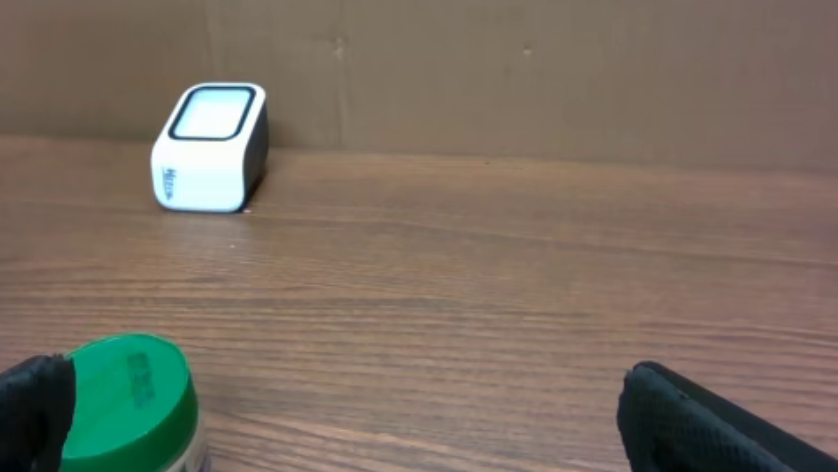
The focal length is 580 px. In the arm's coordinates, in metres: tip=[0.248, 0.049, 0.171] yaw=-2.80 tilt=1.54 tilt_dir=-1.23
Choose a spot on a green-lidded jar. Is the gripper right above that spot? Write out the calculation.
Green-lidded jar: at (135, 448)
Spot straight below the gripper: below the picture
Offset right in the picture ≈ -0.085 m
Offset up in the picture ≈ 0.075 m
Picture right, in the arm's axes = (cos(yaw), sin(yaw)) = (cos(-2.80), sin(-2.80)) = (-0.942, -0.335)
Picture up, in the arm's axes = (-sin(yaw), cos(yaw)) = (0.335, -0.942)
Move = offset right * picture right + offset up * picture up = -0.085 * (-0.942, -0.335) + 0.075 * (0.335, -0.942) = (0.105, -0.042) m
Goal = tip + move = (0.248, 0.049) + (0.105, -0.042) = (0.353, 0.007) m
Length of the move = sqrt(0.105^2 + (-0.042)^2) = 0.113 m
Lined up (within 0.02 m)? 0.113 >= 0.02, so no
